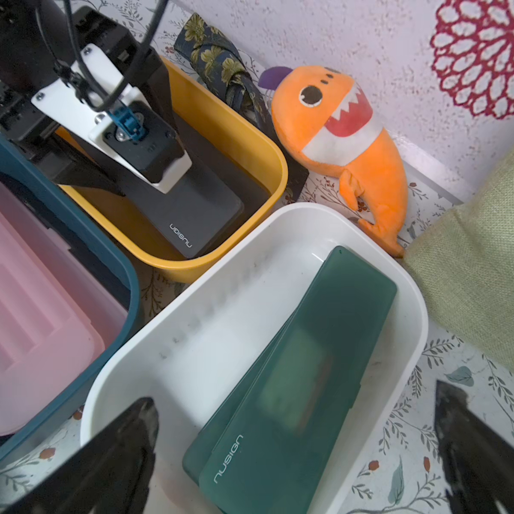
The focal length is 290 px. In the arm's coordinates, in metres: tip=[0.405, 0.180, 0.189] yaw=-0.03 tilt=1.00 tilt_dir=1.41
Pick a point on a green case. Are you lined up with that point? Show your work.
Green case: pixel (261, 473)
Spot straight below the gripper: (262, 422)
Error right in the image ≈ 0.002 m
Error up in the image ≈ -0.027 m
Image right, in the arm's axes = (cos(yaw), sin(yaw)) = (cos(-0.03), sin(-0.03)) = (1.000, -0.030)
Image up, in the arm's axes = (-sin(yaw), cos(yaw)) = (0.030, 1.000)
Move = error right · image right + error up · image up = 0.002 · (1.000, -0.030) + (-0.027) · (0.030, 1.000) = (0.001, -0.027) m
Target = tip + move = (0.405, 0.180) + (0.001, -0.027) = (0.406, 0.153) m
Distance to move = √(0.001² + (-0.027)²) = 0.027 m
Lined up (within 0.02 m)? 0.027 ≥ 0.02, so no
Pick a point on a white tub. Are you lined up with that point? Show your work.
White tub: pixel (184, 361)
Spot straight below the gripper: (262, 422)
Error right in the image ≈ -0.066 m
Error up in the image ≈ 0.043 m
Image right, in the arm's axes = (cos(yaw), sin(yaw)) = (cos(-0.03), sin(-0.03)) = (1.000, -0.030)
Image up, in the arm's axes = (-sin(yaw), cos(yaw)) = (0.030, 1.000)
Move = error right · image right + error up · image up = -0.066 · (1.000, -0.030) + 0.043 · (0.030, 1.000) = (-0.065, 0.045) m
Target = tip + move = (0.405, 0.180) + (-0.065, 0.045) = (0.340, 0.225) m
Distance to move = √((-0.065)² + 0.045²) = 0.079 m
Lined up (within 0.02 m)? 0.079 ≥ 0.02, so no
